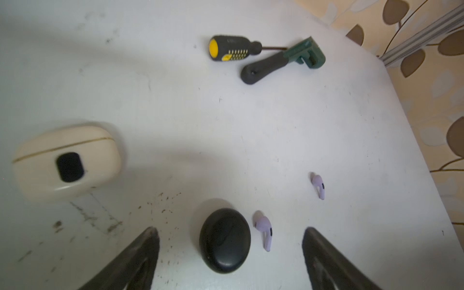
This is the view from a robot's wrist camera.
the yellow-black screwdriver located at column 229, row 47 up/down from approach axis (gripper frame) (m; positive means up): 0.098
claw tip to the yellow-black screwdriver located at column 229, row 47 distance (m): 0.201
